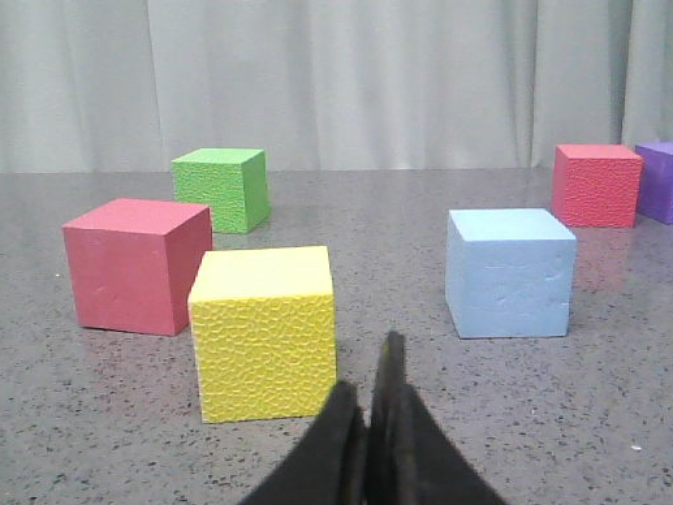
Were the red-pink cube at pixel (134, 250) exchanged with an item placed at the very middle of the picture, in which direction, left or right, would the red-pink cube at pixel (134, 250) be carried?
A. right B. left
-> A
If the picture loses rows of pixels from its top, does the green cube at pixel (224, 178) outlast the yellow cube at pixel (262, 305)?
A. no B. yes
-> A
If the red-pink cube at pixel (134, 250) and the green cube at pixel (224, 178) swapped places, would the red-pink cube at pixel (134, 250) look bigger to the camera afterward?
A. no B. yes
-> A
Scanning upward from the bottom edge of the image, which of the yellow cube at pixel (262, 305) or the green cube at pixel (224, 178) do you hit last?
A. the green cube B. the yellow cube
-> A
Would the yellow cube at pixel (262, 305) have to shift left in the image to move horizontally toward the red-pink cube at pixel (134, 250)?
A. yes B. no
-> A
